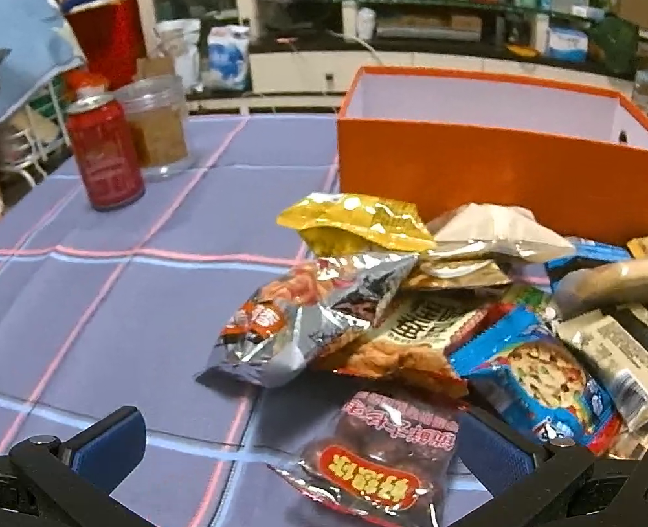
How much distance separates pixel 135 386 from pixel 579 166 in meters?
0.360

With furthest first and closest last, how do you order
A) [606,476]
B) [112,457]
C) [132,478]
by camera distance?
[132,478]
[112,457]
[606,476]

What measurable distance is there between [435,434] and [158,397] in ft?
0.569

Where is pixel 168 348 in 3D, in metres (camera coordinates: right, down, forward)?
(-0.108, 0.058, 0.321)

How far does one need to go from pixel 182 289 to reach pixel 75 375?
0.110m

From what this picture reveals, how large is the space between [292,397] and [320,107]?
1.586m

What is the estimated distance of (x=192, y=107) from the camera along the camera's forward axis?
1.795 metres

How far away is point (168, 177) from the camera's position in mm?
539

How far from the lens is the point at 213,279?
1.245 ft

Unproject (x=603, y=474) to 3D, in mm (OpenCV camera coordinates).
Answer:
(58, 42, 80)

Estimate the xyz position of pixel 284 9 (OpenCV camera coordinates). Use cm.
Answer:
(-14.8, -102.0, 174.5)

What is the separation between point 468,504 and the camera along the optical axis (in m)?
0.219

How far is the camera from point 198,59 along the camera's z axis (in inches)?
69.46

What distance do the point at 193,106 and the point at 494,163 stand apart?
5.484 feet

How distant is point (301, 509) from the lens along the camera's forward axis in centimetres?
22.3

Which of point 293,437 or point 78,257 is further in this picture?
point 78,257

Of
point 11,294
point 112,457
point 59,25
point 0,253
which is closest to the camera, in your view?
point 112,457

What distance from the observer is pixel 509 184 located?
35.8cm

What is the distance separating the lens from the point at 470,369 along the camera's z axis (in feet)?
0.818

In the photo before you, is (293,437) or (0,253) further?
(0,253)

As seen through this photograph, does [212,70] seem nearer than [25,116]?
No

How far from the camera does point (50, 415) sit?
274 millimetres

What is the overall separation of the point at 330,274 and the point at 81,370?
193mm
